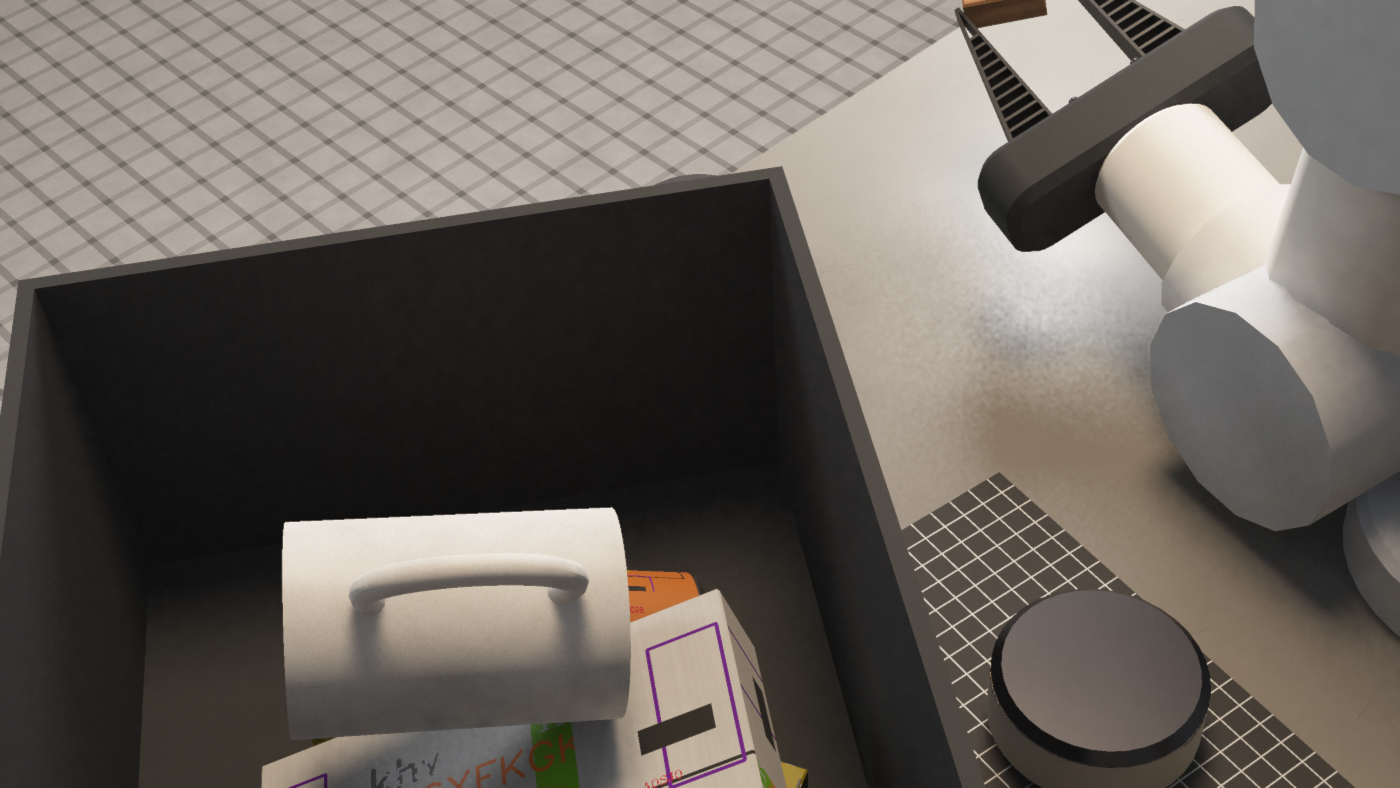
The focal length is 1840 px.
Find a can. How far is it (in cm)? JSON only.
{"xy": [1097, 692], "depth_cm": 71.2}
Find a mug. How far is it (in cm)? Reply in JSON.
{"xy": [454, 637], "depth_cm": 59.6}
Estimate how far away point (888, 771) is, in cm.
66.5
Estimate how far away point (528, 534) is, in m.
0.617
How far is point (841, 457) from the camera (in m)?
0.658
